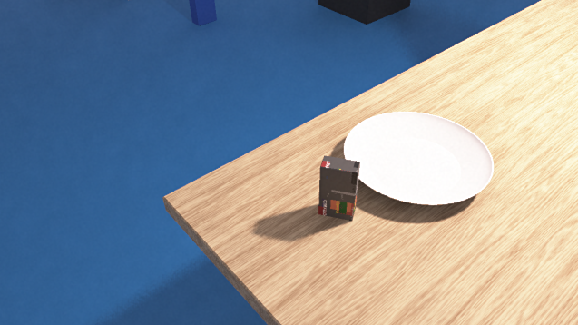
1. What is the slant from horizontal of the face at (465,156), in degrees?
27
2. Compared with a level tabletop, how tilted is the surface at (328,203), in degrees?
90
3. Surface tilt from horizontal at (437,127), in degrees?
31
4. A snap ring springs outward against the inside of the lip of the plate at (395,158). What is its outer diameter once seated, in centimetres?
20.5
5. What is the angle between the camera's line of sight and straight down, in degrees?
50
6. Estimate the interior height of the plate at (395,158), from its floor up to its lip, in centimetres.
2.3
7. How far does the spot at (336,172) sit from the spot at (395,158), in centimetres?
17.2
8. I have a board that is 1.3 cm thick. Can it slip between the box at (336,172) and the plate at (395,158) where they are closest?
Yep.
